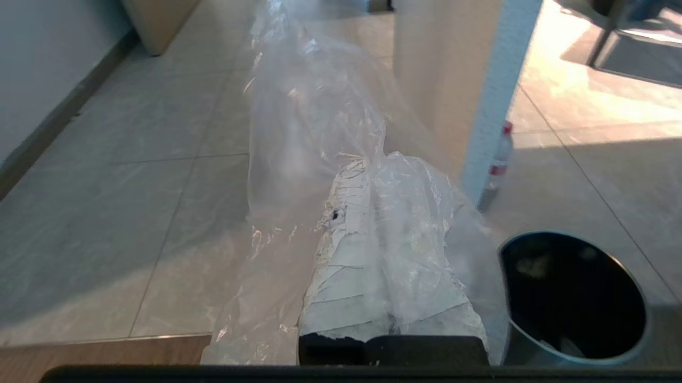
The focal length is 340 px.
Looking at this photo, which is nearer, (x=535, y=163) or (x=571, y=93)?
(x=535, y=163)

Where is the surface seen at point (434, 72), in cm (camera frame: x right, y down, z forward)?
(14.5, -19.0, 53.2)

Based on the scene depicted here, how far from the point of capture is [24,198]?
1098 mm

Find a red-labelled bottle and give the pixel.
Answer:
(498, 160)

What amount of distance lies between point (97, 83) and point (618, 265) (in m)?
1.944

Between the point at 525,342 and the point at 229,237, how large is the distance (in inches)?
29.20

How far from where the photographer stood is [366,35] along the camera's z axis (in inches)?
68.81

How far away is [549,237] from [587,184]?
59.9cm

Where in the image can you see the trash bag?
(314,106)

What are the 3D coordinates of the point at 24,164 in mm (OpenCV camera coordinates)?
(-1093, -108, 1182)

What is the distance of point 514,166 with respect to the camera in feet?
3.461

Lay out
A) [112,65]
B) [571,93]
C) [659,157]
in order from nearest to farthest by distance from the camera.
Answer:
[659,157] < [571,93] < [112,65]

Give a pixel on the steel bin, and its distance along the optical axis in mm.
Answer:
(527, 348), 441 mm

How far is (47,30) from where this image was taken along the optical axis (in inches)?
52.14

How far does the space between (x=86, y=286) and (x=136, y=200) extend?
11.49 inches

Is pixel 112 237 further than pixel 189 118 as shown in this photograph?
No

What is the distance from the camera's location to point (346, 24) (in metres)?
1.868

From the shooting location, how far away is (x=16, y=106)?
118.2cm

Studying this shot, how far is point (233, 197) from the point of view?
41.15 inches

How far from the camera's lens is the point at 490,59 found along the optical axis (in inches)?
13.05
